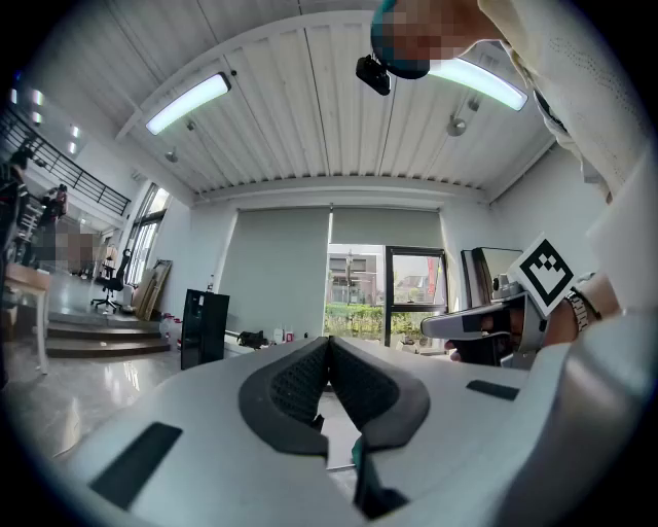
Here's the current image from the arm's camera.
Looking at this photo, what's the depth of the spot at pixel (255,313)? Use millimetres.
2113mm, roughly.
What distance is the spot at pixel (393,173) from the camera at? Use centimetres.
Looks like 207.1cm.
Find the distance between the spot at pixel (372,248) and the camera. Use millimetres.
That's 2274mm.
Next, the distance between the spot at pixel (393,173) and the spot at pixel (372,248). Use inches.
Just about 47.1in.
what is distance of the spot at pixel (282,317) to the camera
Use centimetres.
207.0cm.
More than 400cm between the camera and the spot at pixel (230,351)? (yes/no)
no
